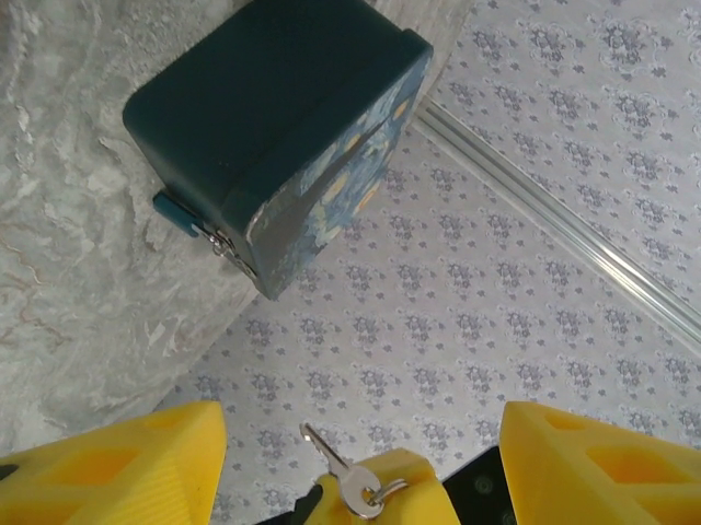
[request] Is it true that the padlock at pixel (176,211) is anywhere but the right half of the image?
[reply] yes
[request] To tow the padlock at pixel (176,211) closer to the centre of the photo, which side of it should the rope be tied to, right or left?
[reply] right
